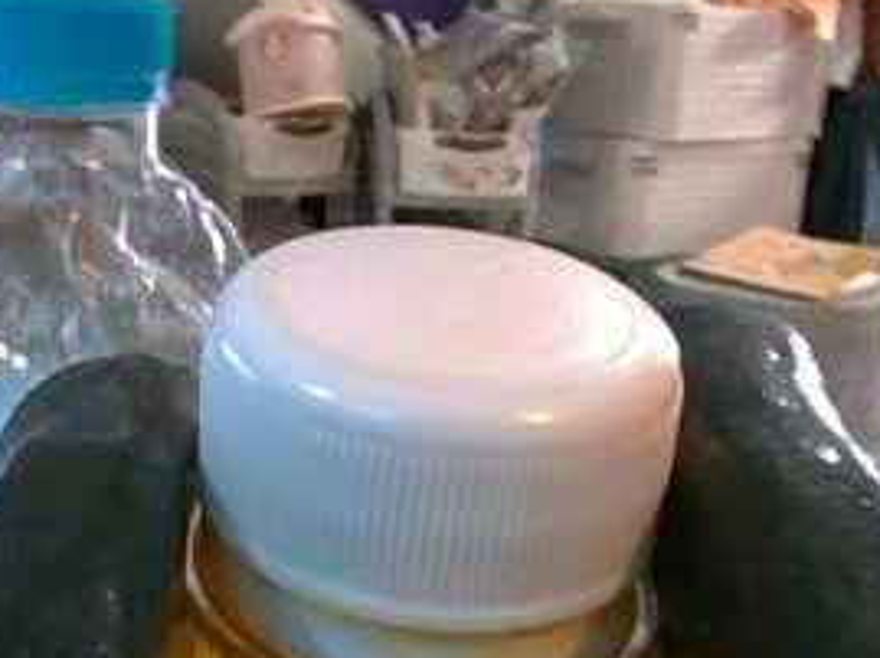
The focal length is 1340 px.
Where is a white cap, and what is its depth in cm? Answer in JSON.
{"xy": [443, 414], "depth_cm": 6.7}
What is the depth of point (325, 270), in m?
0.082
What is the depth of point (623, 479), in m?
0.070
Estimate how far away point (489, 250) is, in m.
0.085
